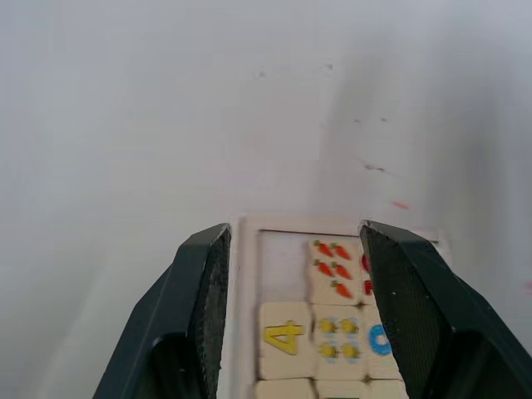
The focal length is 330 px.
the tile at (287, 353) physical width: 2.6 centimeters
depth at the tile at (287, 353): 16.2 centimeters
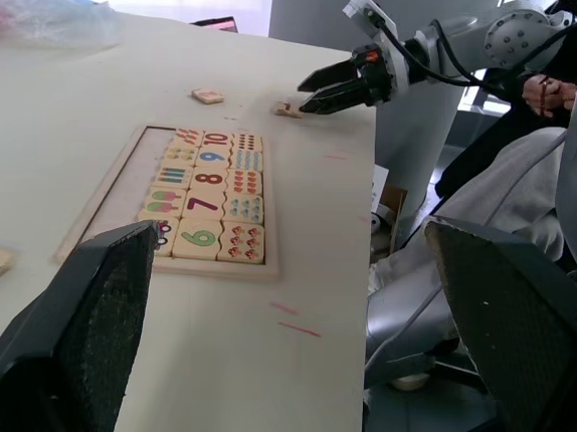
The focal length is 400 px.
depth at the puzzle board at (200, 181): 30.6 centimeters
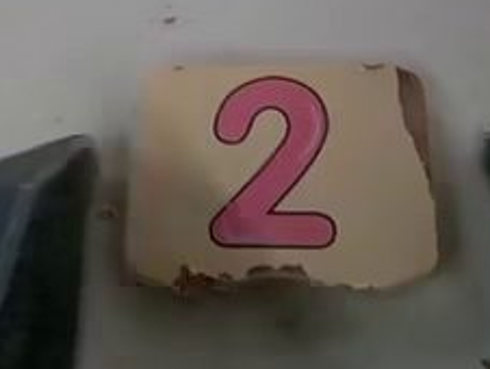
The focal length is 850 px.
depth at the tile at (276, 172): 9.7 centimeters
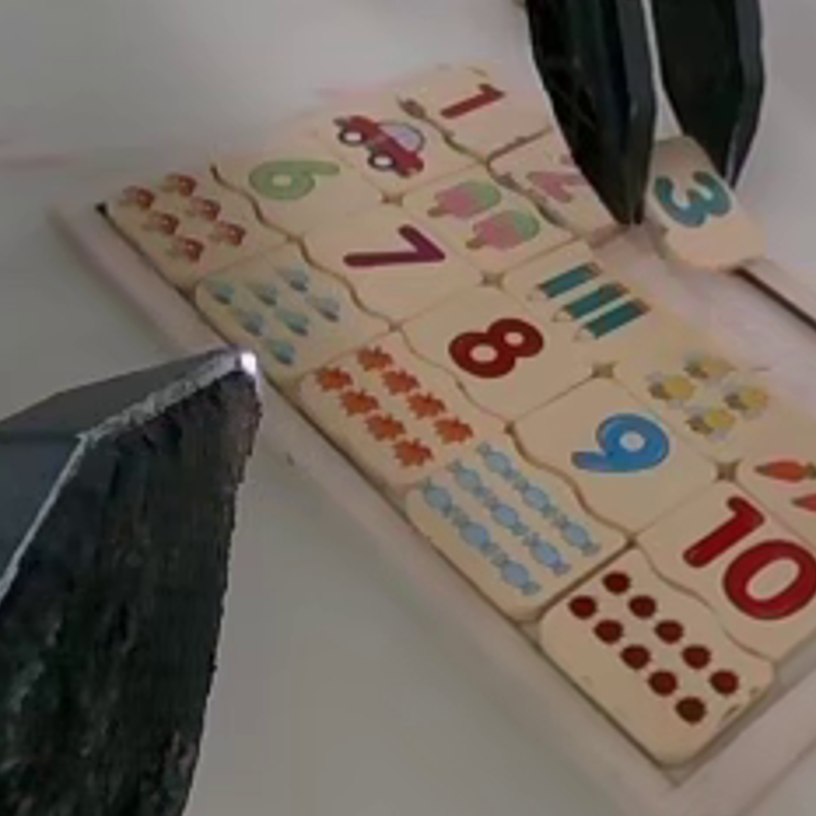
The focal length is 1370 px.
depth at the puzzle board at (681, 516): 26.5 centimeters
